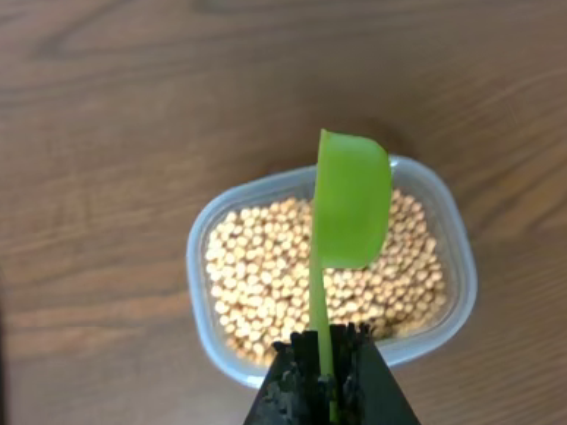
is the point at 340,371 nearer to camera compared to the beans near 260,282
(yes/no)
Yes
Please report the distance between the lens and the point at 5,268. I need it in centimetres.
35.7 cm
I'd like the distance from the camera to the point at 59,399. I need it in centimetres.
32.9 cm
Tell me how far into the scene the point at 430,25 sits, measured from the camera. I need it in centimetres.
39.7 cm
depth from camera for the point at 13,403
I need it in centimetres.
33.0 cm
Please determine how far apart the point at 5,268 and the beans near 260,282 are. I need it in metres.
0.203 m
